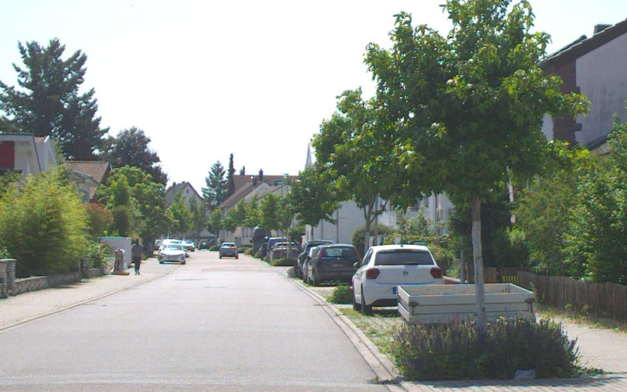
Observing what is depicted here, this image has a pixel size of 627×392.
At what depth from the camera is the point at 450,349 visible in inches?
821

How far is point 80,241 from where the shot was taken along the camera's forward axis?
61810 millimetres

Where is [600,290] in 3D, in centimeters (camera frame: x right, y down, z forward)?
(523, 171, 3356)

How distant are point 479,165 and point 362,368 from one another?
13.5 feet

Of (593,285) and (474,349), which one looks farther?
(593,285)

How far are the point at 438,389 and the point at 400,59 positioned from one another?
13.4 ft

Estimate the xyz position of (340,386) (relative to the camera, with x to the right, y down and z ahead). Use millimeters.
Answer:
(305, 2161, 21119)

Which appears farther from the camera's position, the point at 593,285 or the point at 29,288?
the point at 29,288

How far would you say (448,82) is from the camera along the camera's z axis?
71.2 ft

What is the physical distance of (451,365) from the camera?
20.8 m

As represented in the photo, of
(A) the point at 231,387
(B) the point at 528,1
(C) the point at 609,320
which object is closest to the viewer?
(A) the point at 231,387

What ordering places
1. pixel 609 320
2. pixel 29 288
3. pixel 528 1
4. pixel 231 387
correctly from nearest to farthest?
pixel 231 387 → pixel 528 1 → pixel 609 320 → pixel 29 288

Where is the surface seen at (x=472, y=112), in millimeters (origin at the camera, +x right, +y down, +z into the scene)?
(1841, -967, 21485)

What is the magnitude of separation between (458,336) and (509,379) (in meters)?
3.02

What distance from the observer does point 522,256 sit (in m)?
48.7

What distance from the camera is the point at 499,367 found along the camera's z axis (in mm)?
20647

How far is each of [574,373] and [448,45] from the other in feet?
13.4

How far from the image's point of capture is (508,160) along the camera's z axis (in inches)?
844

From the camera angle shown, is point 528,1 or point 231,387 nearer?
point 231,387

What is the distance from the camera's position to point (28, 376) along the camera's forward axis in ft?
73.9

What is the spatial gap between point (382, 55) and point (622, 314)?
11070 mm

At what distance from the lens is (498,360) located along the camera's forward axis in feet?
68.3

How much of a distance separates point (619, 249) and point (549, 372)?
12197mm
